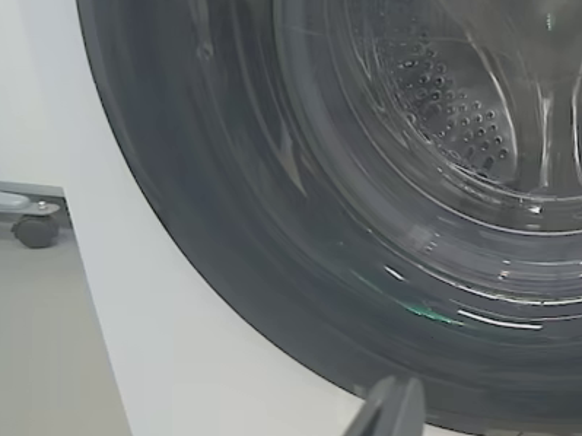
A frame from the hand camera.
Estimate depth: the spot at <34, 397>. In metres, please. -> It's roughly 0.936m from the lens.
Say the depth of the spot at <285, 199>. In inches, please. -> Looks like 18.1in.
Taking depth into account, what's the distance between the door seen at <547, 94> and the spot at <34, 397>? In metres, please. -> Somewhere around 0.714m.
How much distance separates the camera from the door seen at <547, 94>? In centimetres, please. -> Its depth is about 44.6cm.
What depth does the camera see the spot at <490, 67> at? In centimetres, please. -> Approximately 45.0cm.
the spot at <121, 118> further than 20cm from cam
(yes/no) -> Yes.
